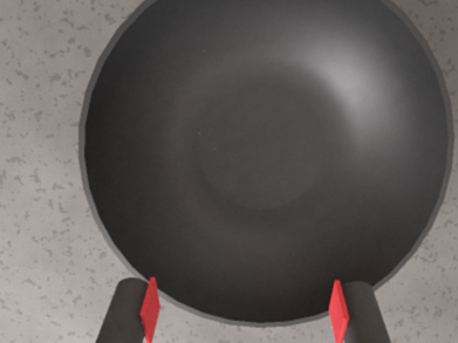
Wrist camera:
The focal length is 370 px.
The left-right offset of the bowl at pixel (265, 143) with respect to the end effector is 1.1cm to the right.
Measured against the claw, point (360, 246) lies right.
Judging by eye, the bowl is 23.0cm from the camera.
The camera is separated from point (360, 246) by 21.9cm.
